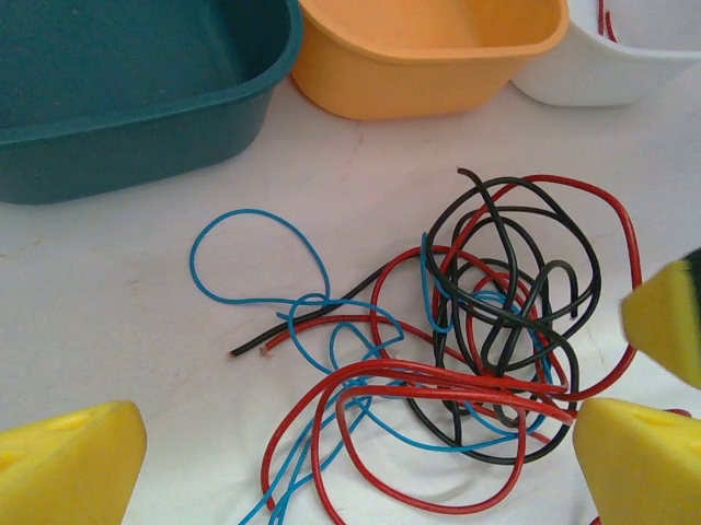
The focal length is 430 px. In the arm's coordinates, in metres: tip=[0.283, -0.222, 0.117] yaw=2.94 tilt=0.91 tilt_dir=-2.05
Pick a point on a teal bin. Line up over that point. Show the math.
Teal bin: at (125, 93)
Where the gripper would land: (289, 435)
Offset right in the image ≈ -0.089 m
Offset up in the image ≈ 0.160 m
Image right, in the arm's axes = (cos(yaw), sin(yaw)) = (cos(2.94), sin(2.94)) = (-0.980, 0.200)
Image up, in the arm's axes = (-sin(yaw), cos(yaw)) = (-0.200, -0.980)
Move = offset right × image right + offset up × image up = -0.089 × (-0.980, 0.200) + 0.160 × (-0.200, -0.980) = (0.055, -0.175) m
New position = tip + move = (0.283, -0.222) + (0.055, -0.175) = (0.338, -0.397) m
Distance to move = √(0.055² + (-0.175)²) = 0.183 m
Already lined up (within 0.02 m)? 0.183 ≥ 0.02, so no
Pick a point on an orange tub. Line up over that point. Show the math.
Orange tub: at (378, 59)
Where the gripper would land: (289, 435)
Offset right in the image ≈ 0.025 m
Offset up in the image ≈ 0.156 m
Image right, in the arm's axes = (cos(yaw), sin(yaw)) = (cos(2.94), sin(2.94)) = (-0.980, 0.200)
Image up, in the arm's axes = (-sin(yaw), cos(yaw)) = (-0.200, -0.980)
Move = offset right × image right + offset up × image up = 0.025 × (-0.980, 0.200) + 0.156 × (-0.200, -0.980) = (-0.056, -0.148) m
New position = tip + move = (0.283, -0.222) + (-0.056, -0.148) = (0.227, -0.370) m
Distance to move = √((-0.056)² + (-0.148)²) = 0.158 m
Already lined up (within 0.02 m)? 0.158 ≥ 0.02, so no
